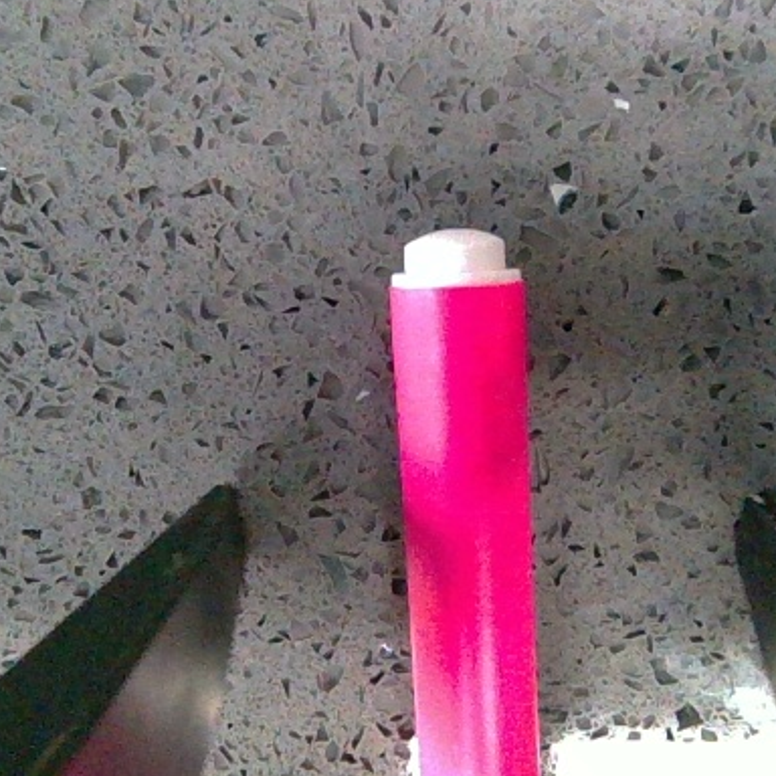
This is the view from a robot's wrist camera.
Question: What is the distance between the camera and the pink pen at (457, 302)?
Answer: 3.4 inches

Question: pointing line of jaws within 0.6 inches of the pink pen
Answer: nope

